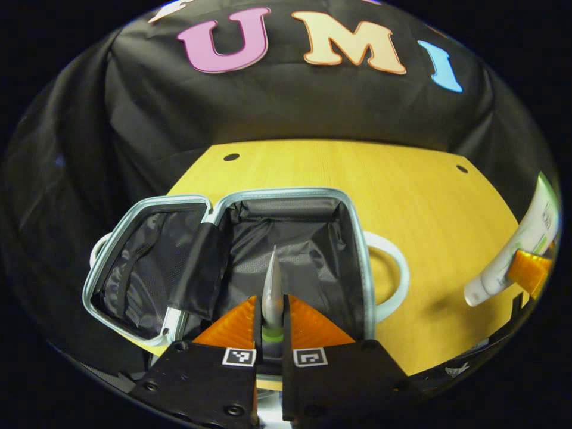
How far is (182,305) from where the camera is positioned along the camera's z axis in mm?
166

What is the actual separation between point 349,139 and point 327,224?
17.90 inches

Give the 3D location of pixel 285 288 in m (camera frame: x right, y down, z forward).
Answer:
(0.000, 0.117, 0.249)

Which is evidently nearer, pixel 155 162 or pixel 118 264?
pixel 118 264

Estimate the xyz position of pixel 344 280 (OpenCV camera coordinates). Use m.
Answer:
(0.079, 0.101, 0.235)

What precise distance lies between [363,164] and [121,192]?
95.9 cm

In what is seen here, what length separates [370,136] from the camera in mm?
580

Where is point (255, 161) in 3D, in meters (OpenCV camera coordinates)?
(-0.092, -0.186, 0.557)

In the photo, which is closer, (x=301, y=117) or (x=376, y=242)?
(x=376, y=242)

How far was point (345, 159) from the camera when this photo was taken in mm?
520

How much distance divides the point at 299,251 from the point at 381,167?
0.384m

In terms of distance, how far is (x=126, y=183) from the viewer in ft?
2.089

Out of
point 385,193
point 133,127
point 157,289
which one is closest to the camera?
point 157,289

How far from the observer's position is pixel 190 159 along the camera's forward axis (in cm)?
72.9

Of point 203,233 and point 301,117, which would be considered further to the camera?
point 301,117

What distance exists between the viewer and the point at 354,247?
0.232 m

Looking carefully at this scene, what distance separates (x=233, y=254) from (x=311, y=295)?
142mm

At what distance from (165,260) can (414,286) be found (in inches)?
16.17

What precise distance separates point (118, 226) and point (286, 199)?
0.361 metres

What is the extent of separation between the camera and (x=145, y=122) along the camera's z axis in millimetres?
552

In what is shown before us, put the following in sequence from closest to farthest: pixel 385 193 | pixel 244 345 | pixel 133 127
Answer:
1. pixel 244 345
2. pixel 385 193
3. pixel 133 127

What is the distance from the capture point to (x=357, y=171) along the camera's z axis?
0.471 metres

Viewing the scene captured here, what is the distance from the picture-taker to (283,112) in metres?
0.545
